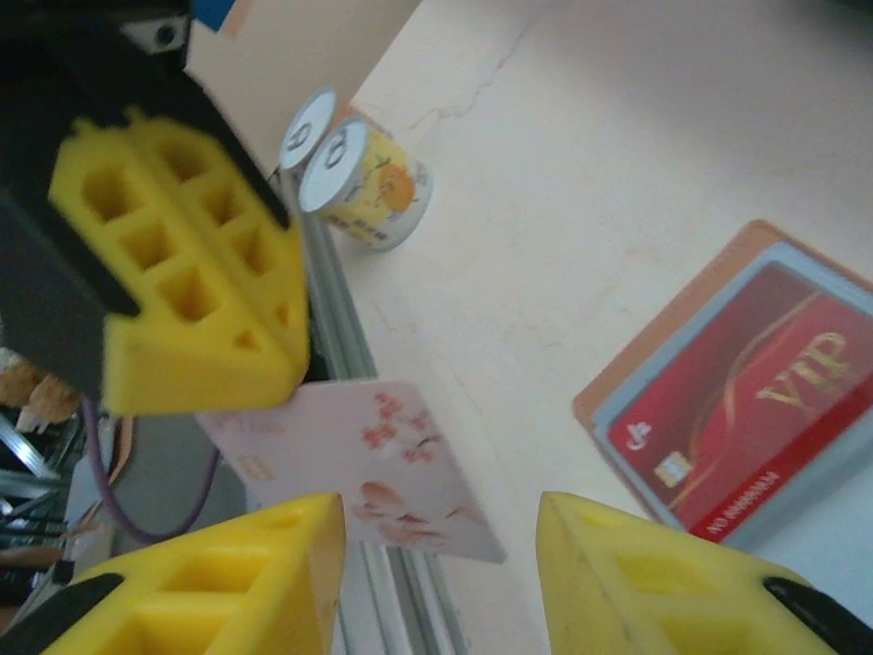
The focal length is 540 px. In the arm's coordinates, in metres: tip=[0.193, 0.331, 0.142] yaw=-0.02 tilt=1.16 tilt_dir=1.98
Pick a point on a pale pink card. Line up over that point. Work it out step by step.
Pale pink card: pixel (396, 450)
Spot straight below the gripper: (715, 573)
Error right in the image ≈ -0.019 m
Error up in the image ≈ 0.017 m
Image right, in the arm's axes = (cos(yaw), sin(yaw)) = (cos(-0.02), sin(-0.02)) = (1.000, -0.020)
Image up, in the arm's axes = (-sin(yaw), cos(yaw)) = (0.020, 1.000)
Move = error right * image right + error up * image up = -0.019 * (1.000, -0.020) + 0.017 * (0.020, 1.000) = (-0.019, 0.017) m
New position = tip + move = (0.193, 0.331) + (-0.019, 0.017) = (0.174, 0.348) m
Distance to move = sqrt((-0.019)^2 + 0.017^2) = 0.025 m
Lined up already (within 0.02 m)? 0.025 >= 0.02, so no
